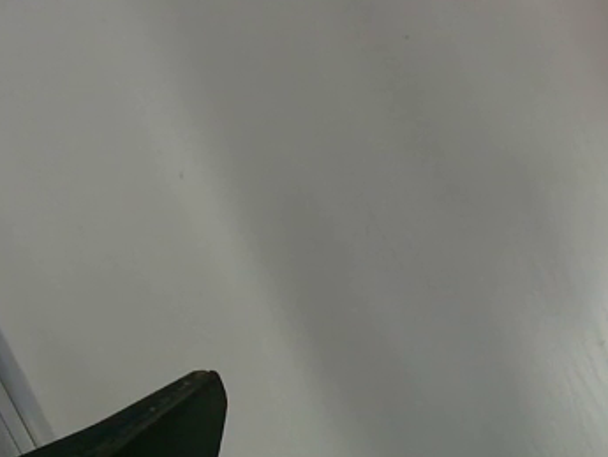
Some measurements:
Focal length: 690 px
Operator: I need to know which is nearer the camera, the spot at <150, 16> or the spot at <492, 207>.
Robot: the spot at <492, 207>
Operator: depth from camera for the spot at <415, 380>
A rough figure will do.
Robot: 32 centimetres
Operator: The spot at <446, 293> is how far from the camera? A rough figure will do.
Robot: 32 centimetres
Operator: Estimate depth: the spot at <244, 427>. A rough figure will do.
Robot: 35 centimetres
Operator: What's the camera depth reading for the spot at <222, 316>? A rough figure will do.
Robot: 35 centimetres
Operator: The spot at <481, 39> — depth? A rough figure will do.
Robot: 31 centimetres
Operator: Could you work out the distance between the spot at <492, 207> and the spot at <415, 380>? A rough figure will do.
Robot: 9 centimetres
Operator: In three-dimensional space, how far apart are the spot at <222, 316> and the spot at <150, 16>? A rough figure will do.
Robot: 15 centimetres
